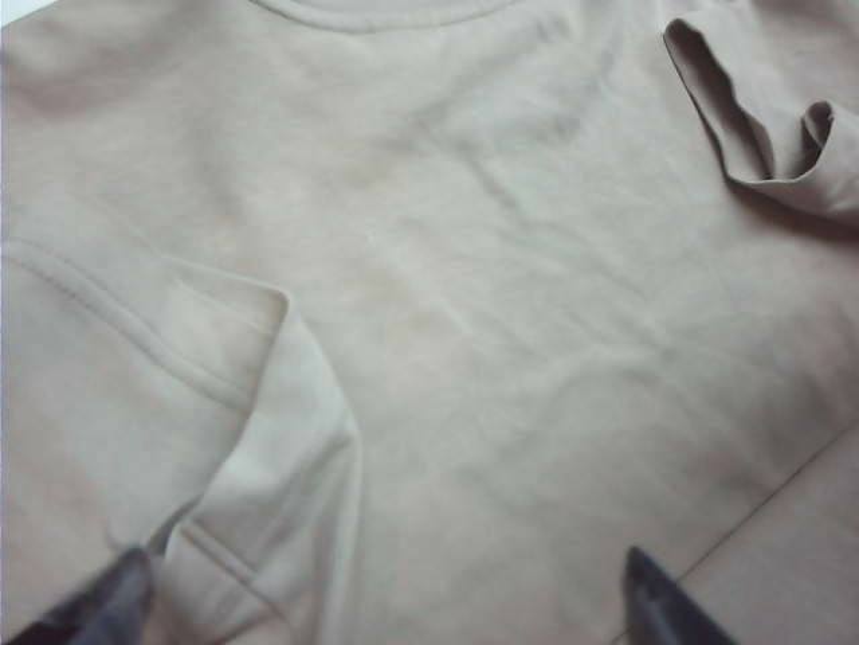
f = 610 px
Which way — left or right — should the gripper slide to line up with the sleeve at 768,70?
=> right
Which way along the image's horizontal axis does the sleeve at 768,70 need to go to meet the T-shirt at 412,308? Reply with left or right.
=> left
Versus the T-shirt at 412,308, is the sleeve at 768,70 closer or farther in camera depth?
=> farther
